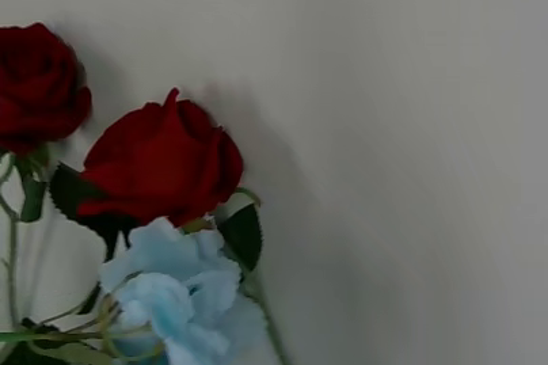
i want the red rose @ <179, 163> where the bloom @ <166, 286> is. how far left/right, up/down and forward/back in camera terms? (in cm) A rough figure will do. Left by 0 centimetres / down by 6 centimetres / back by 2 centimetres.
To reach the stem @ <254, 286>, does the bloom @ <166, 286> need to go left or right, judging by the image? Right.
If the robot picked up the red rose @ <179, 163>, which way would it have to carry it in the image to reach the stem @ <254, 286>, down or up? Down.
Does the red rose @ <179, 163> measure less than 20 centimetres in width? Yes.
